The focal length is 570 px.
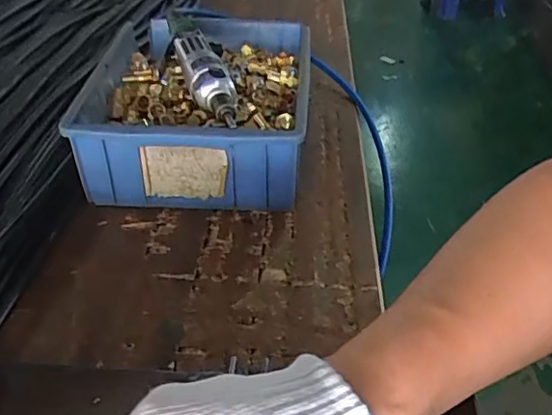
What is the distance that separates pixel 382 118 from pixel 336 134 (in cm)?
184.9

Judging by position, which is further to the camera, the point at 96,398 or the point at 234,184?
the point at 234,184

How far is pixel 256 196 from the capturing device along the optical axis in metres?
0.507

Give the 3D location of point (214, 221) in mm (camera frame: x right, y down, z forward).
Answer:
(-54, 12, 509)

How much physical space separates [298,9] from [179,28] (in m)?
0.639

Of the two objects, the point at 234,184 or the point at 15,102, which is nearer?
the point at 234,184

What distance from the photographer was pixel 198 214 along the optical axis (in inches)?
20.27

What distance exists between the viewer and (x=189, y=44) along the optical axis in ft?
1.817

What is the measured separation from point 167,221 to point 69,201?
9.3 centimetres

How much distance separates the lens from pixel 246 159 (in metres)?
0.482

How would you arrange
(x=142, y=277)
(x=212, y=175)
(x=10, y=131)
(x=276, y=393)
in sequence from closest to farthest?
(x=276, y=393)
(x=142, y=277)
(x=212, y=175)
(x=10, y=131)

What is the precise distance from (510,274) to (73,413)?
25.9cm

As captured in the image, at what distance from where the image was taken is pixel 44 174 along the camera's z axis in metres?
0.519

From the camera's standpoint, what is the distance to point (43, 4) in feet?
2.764

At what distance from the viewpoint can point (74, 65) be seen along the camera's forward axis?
740mm

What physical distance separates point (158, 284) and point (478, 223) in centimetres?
24.0

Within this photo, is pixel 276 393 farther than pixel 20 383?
No

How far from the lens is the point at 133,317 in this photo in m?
0.414

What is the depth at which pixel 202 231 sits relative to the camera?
49.6 centimetres

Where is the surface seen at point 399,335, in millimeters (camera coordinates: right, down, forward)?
(59, 61, 273)

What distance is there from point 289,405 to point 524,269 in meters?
0.161

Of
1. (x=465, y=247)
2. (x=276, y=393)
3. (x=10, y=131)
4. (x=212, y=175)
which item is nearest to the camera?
(x=276, y=393)

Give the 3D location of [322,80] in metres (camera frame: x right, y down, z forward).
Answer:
(0.062, -0.167, 0.755)
